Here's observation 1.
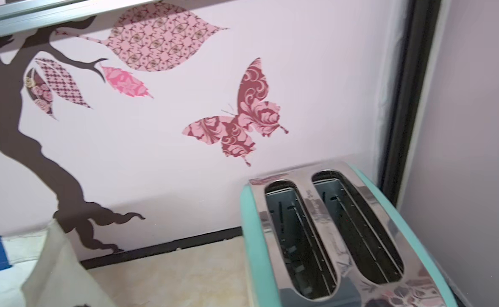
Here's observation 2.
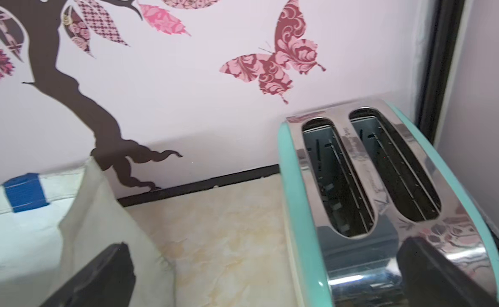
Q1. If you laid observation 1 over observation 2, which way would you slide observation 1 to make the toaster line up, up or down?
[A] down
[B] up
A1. B

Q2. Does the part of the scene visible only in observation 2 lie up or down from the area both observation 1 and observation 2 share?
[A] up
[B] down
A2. B

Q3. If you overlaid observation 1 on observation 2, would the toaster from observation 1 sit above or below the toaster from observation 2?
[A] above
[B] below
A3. B

